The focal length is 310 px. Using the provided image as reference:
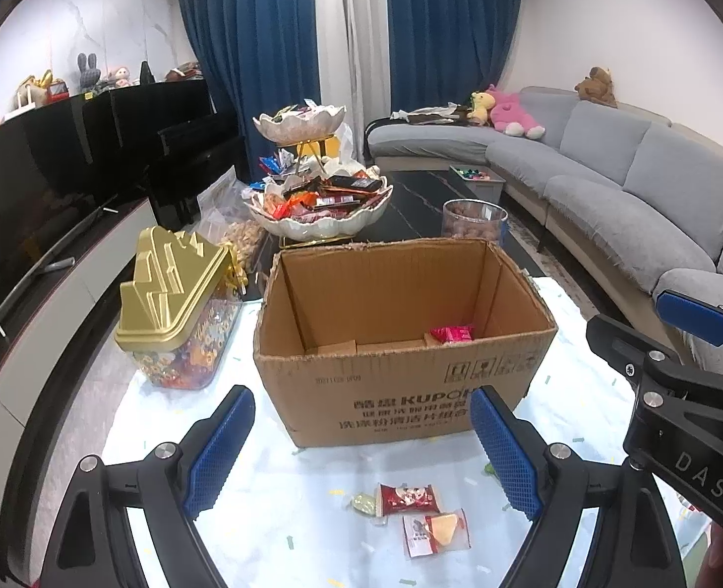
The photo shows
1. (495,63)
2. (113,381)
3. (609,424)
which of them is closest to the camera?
(609,424)

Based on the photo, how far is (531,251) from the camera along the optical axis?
4.376ft

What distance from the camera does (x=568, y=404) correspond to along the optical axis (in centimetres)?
29.6

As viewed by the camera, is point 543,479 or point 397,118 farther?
point 397,118

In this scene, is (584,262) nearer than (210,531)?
No

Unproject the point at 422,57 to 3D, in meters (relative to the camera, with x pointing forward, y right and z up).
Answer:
(2.001, 0.519, 2.032)

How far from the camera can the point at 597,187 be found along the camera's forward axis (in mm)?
918

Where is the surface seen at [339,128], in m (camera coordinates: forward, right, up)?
(0.777, -0.061, 0.473)

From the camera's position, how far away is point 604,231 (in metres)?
0.772

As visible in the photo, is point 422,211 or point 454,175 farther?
point 454,175

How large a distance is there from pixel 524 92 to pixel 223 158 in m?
2.608

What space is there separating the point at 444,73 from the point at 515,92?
0.723 metres

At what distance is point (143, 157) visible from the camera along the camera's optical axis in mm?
1248

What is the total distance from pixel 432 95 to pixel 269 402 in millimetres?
2742

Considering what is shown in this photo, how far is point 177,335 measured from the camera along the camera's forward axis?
30.1 cm

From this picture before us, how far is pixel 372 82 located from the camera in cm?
215.0

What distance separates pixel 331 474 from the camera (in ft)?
0.876

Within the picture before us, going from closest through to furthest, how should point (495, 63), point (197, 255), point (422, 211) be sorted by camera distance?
point (197, 255), point (422, 211), point (495, 63)

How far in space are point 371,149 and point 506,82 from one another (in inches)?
66.97

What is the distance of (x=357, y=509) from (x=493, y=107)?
107.06 inches

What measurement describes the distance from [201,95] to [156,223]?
4.840ft

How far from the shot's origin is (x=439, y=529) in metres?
0.207

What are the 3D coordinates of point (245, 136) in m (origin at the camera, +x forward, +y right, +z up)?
(2.249, -1.000, 1.366)
